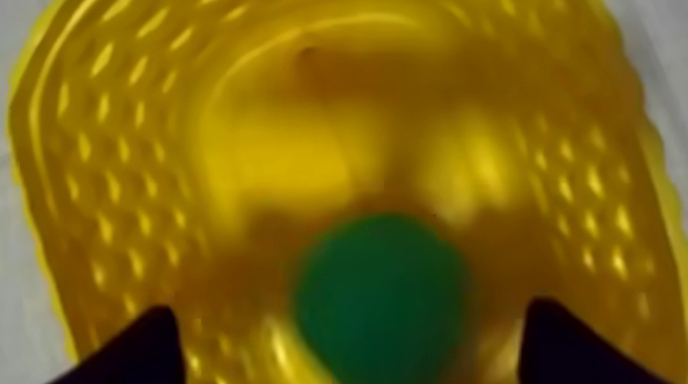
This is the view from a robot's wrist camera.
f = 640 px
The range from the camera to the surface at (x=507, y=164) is 25 cm.
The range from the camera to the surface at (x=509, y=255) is 26 cm.
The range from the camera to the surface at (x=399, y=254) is 26 cm.
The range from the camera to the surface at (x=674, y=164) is 25 cm.
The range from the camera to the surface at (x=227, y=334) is 26 cm.
